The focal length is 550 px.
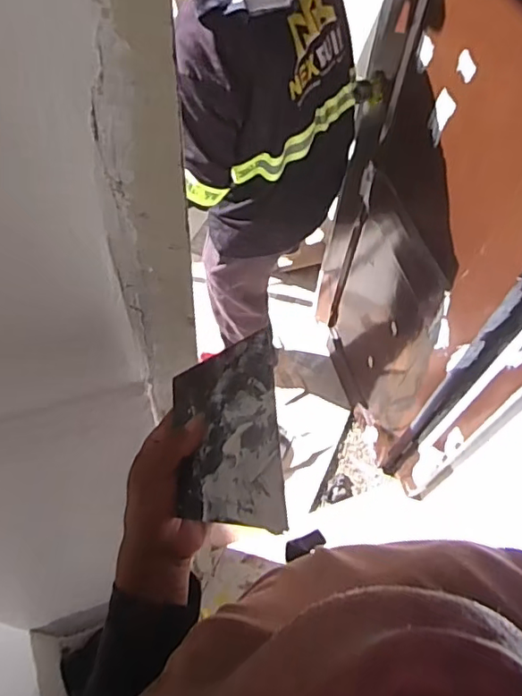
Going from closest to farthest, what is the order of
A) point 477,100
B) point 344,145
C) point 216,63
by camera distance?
point 216,63
point 477,100
point 344,145

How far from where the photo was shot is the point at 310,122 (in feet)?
3.38

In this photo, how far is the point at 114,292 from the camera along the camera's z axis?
1.250 ft

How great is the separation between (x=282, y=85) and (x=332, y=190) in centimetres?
36.7

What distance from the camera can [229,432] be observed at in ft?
1.41

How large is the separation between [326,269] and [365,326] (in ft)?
1.08

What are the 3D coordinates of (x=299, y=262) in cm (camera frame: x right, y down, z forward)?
(16.1, -35.2, 229.1)

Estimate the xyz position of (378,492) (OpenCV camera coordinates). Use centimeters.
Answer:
(39.5, 48.5, 186.5)

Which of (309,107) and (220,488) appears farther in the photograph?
(309,107)

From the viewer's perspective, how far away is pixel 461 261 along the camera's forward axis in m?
1.07

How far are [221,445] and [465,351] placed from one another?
0.88 metres

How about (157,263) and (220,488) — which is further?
(220,488)

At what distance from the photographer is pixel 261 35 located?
83.6cm

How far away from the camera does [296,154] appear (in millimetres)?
1056

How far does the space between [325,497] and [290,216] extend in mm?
1017

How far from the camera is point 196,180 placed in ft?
3.20

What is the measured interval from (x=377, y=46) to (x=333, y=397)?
47.33 inches

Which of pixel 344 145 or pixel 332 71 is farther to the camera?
pixel 344 145

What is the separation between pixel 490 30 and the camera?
33.77 inches

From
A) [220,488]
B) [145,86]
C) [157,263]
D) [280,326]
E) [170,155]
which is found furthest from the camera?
[280,326]

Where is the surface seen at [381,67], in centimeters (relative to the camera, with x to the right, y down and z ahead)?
(25.8, -60.2, 119.3)

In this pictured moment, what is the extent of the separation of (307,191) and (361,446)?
1.03 meters

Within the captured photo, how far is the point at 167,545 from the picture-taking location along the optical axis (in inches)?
17.16
